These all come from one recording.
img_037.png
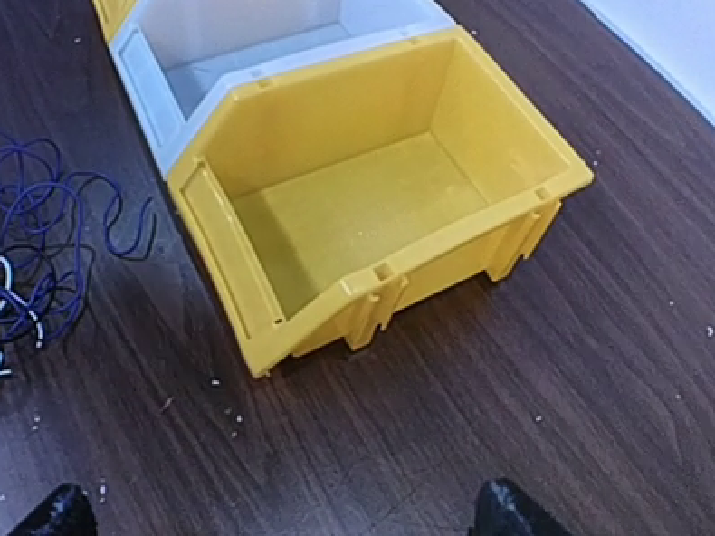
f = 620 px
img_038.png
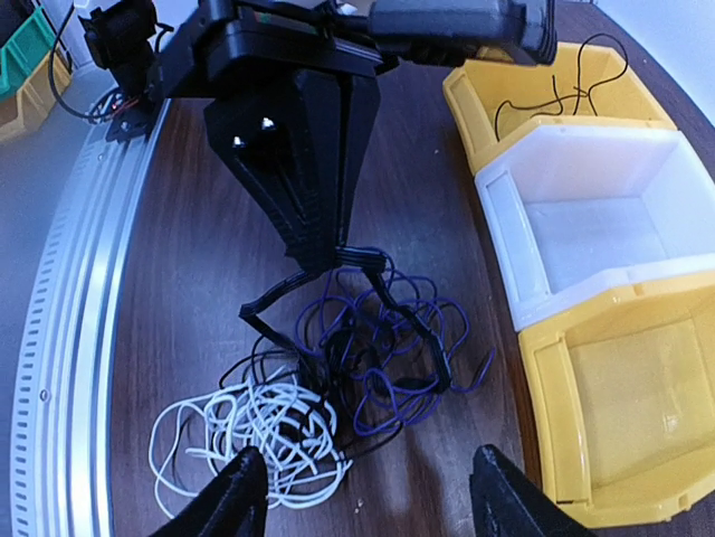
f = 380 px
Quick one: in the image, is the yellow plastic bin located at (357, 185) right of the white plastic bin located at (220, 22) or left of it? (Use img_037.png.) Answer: right
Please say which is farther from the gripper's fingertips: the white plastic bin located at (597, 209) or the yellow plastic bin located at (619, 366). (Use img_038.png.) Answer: the white plastic bin
